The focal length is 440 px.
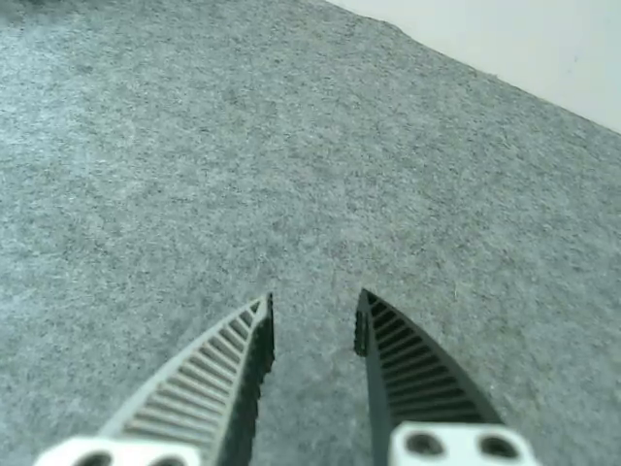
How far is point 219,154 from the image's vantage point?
0.263 metres

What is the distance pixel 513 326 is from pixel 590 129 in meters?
0.249

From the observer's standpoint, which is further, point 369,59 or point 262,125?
point 369,59

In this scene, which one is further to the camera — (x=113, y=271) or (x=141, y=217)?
(x=141, y=217)

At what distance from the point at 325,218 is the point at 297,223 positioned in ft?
0.059

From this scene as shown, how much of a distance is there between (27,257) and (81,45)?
0.553ft

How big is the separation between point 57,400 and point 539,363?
22.4 cm

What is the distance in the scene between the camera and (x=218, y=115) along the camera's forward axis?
28.5 cm

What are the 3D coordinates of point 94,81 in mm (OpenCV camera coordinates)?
(-134, -96, 276)

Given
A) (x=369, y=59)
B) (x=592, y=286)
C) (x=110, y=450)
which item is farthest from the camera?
(x=369, y=59)

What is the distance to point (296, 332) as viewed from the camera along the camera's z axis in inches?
8.11

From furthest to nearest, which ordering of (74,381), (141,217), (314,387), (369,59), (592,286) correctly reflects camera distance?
(369,59), (592,286), (141,217), (314,387), (74,381)

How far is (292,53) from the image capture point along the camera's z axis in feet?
1.143

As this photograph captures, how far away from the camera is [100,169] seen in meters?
0.236

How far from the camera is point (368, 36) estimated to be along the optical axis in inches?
15.48

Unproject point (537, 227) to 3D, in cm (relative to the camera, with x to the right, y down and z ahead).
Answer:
(15.2, -0.4, 29.4)

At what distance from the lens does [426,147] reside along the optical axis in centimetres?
31.7

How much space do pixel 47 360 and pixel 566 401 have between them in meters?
0.239

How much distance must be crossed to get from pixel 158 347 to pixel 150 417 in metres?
0.112

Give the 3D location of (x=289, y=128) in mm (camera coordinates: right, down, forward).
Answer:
(-13, -70, 293)

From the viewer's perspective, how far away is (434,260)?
254 mm

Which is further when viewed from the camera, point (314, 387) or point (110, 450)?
point (314, 387)

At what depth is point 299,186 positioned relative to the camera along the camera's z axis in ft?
0.863
